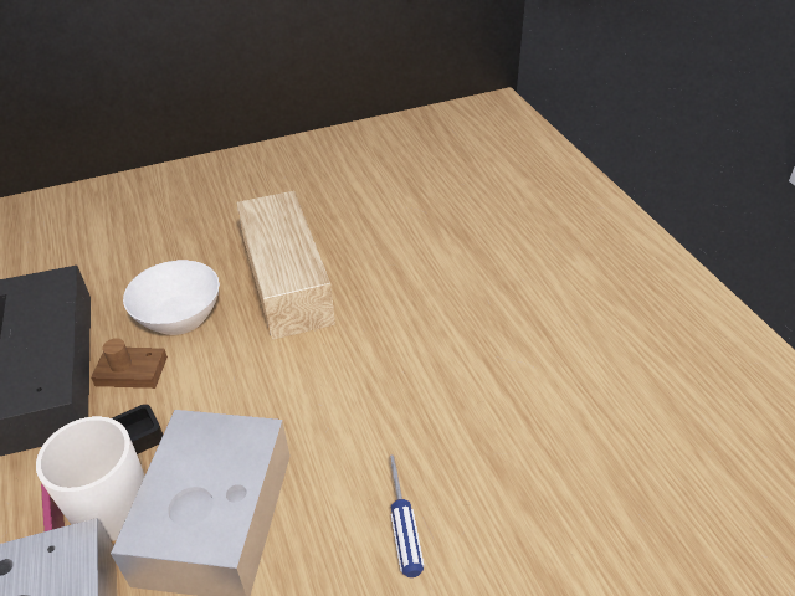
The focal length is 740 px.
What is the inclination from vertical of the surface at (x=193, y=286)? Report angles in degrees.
34°
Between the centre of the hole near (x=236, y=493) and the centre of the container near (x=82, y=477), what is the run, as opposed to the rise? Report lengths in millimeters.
129mm
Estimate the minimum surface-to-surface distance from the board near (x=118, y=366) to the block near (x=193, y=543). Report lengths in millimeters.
89mm
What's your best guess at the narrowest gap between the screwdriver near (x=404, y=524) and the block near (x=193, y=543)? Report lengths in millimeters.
95mm
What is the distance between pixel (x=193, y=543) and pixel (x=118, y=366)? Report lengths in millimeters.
256mm
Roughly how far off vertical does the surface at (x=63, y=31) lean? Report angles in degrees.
0°
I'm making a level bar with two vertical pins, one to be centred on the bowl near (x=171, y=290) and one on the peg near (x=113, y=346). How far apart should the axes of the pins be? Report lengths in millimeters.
95mm
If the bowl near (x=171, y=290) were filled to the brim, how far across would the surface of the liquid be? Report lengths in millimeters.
102mm
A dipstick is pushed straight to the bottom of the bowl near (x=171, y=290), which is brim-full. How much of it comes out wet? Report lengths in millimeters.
37mm
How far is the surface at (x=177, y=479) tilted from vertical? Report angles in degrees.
90°
